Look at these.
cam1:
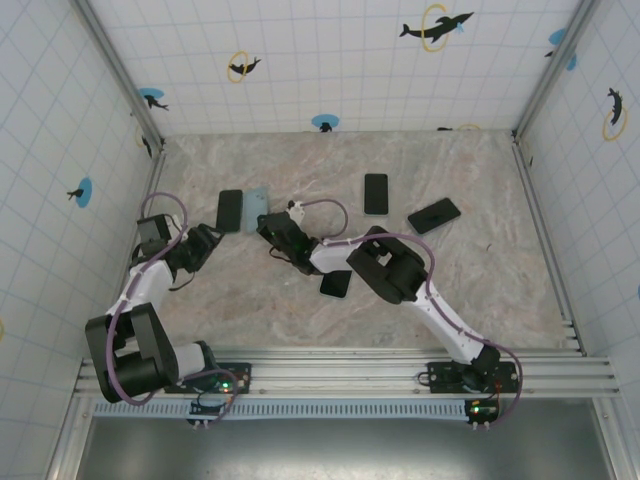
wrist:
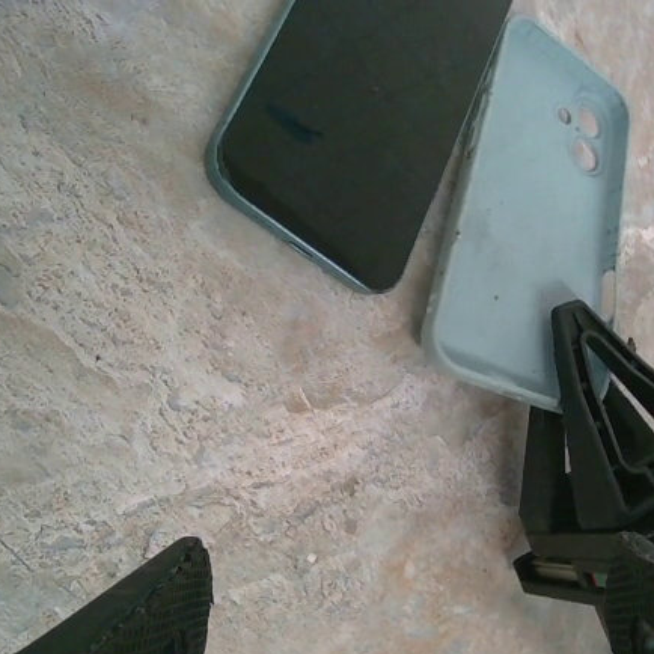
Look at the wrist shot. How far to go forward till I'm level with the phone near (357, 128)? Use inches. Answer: 4.7in
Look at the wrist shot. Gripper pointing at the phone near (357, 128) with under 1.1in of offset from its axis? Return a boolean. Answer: false
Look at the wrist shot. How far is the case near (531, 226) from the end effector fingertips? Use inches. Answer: 6.4in
